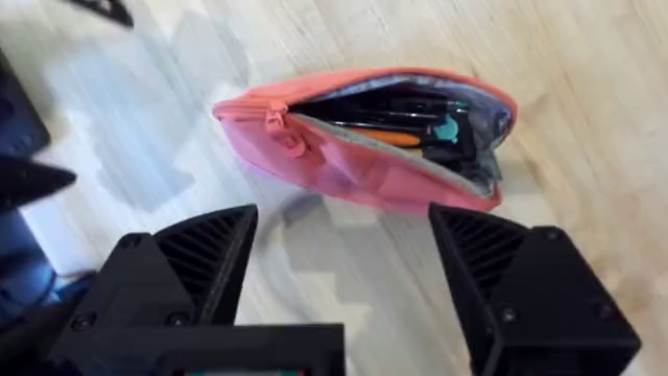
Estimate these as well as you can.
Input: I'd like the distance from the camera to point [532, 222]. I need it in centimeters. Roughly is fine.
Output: 34
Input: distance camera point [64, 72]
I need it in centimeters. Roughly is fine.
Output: 37
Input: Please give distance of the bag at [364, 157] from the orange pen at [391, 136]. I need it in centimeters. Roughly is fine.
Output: 4
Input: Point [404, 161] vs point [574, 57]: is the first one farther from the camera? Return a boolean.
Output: false
